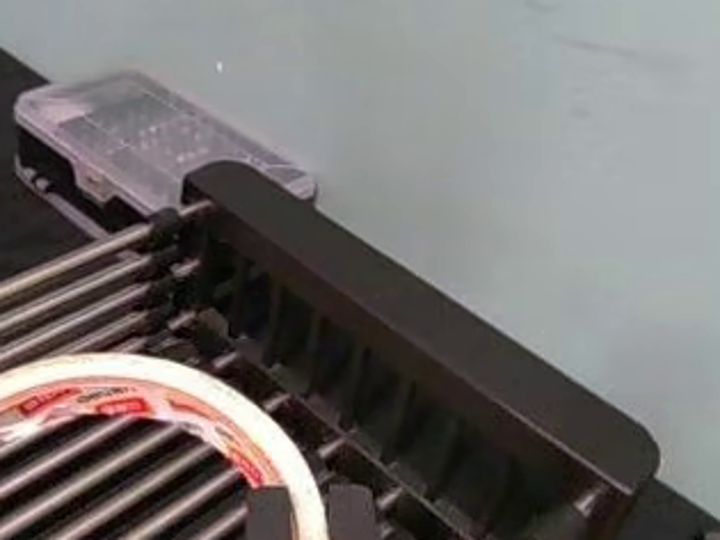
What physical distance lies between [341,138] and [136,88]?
0.453ft

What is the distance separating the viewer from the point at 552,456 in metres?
0.30

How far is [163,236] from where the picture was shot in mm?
371

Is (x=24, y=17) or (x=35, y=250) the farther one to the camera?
(x=24, y=17)

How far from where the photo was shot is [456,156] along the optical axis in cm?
41.8

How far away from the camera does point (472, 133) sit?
40.7 cm

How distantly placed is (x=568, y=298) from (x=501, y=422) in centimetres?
11.5

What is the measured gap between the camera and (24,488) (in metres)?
0.33

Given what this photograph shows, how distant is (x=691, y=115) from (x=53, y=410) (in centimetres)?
25.7

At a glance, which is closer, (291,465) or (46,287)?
(291,465)

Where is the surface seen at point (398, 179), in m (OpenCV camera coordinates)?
(0.018, -0.045, 0.446)

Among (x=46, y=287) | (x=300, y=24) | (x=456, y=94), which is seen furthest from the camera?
(x=300, y=24)

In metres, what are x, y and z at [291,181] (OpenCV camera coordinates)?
(-0.036, -0.046, 0.471)

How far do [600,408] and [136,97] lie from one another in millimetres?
320

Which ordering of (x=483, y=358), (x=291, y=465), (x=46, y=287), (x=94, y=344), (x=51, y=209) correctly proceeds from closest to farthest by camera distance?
(x=291, y=465) < (x=483, y=358) < (x=46, y=287) < (x=94, y=344) < (x=51, y=209)

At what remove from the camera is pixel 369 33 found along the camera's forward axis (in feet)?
1.39

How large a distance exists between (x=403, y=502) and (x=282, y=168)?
0.646 ft

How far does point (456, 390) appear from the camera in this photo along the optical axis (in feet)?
1.04

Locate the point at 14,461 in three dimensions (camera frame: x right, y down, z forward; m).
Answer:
(-0.134, 0.074, 0.342)

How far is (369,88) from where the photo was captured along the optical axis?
17.15 inches

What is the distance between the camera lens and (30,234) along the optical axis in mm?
471

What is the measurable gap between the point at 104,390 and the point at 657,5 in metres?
0.25

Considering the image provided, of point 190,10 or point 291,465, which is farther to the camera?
point 190,10
